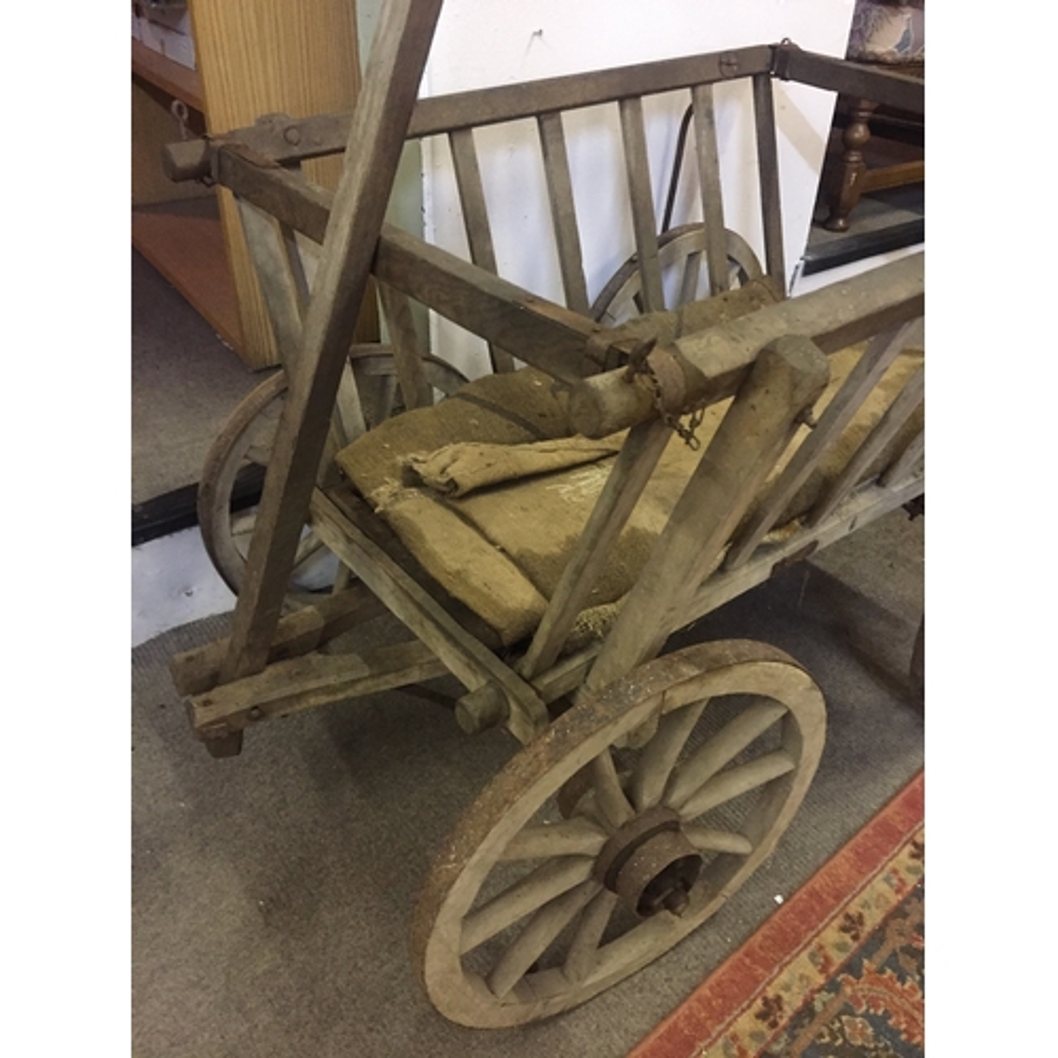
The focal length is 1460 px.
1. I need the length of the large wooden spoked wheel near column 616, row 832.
0.50 m
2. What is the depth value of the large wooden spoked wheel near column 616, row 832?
1.47 m
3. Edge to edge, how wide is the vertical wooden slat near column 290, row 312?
0.04 m
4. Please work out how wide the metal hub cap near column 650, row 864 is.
0.10 m
